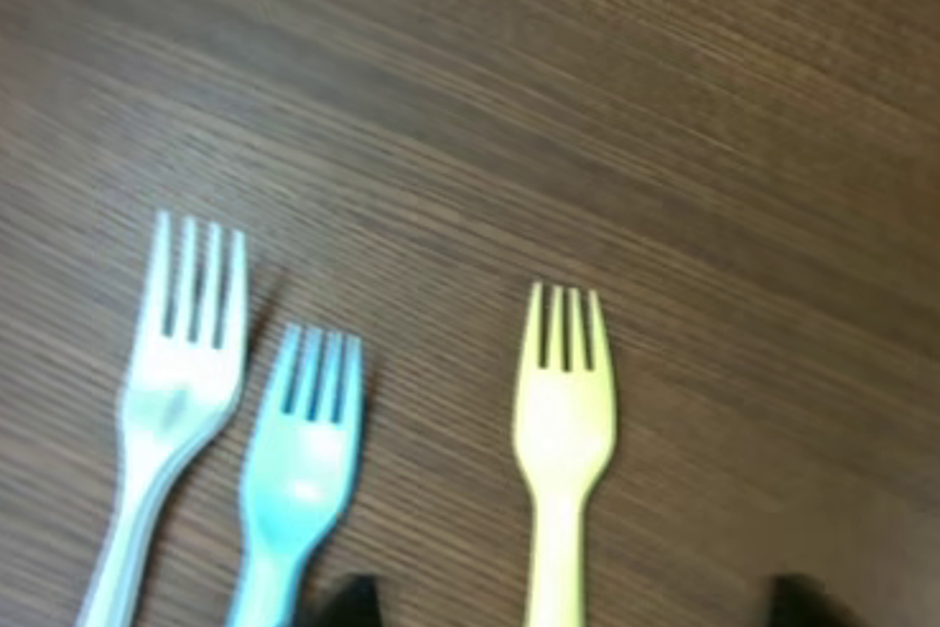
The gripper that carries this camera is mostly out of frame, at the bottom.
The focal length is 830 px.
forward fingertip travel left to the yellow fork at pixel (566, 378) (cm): 12
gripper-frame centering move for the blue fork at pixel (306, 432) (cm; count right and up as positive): -7, -4
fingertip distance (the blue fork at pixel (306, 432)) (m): 0.13
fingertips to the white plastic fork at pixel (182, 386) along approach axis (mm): 109
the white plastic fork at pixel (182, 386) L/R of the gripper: left
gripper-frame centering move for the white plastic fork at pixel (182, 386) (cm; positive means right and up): -10, -3
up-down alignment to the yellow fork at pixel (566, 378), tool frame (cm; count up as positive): -4
